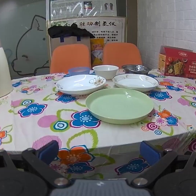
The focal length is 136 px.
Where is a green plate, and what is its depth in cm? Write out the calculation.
Position in the image: (120, 105)
Edges: (86, 106), (153, 106)
Size in the image = 153 - 86 = 67 px
Physical size ≈ 17.9 cm
Distance from the camera = focal length × physical size / size in the image = 136 × 17.9 / 67 = 36.3 cm
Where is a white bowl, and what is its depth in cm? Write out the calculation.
Position in the image: (105, 71)
Edges: (94, 72), (116, 72)
Size in the image = 116 - 94 = 22 px
Physical size ≈ 9.5 cm
Distance from the camera = focal length × physical size / size in the image = 136 × 9.5 / 22 = 58.7 cm
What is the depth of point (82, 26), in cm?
137.9
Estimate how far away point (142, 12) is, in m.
1.21
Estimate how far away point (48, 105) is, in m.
0.39
